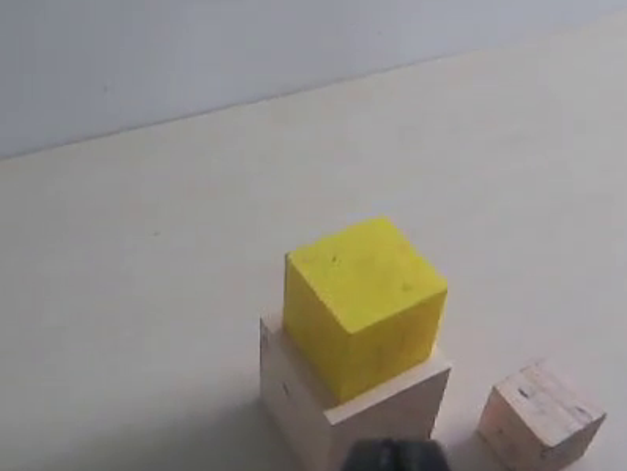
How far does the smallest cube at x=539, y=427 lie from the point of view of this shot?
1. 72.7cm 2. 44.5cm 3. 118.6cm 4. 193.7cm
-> 2
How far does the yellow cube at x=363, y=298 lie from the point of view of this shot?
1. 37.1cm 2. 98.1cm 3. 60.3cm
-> 1
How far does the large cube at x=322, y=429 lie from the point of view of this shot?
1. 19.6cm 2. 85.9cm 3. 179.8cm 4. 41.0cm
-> 4
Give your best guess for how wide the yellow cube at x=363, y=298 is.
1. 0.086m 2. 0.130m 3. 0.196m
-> 1
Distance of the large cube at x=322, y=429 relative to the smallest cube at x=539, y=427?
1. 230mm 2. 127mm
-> 2
